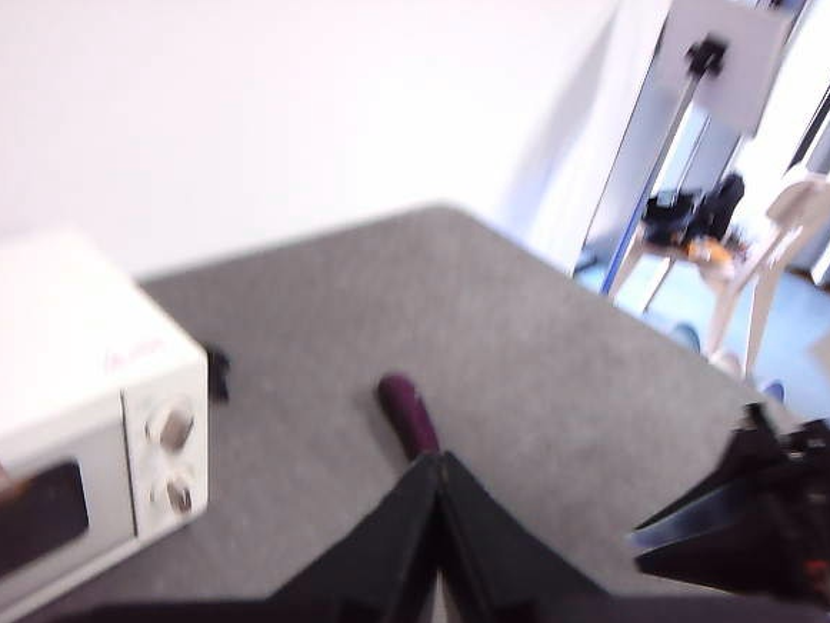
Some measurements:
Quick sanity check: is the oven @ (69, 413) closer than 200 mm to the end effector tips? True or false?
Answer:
false
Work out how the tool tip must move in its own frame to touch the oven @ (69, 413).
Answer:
left 230 mm; down 113 mm; forward 261 mm
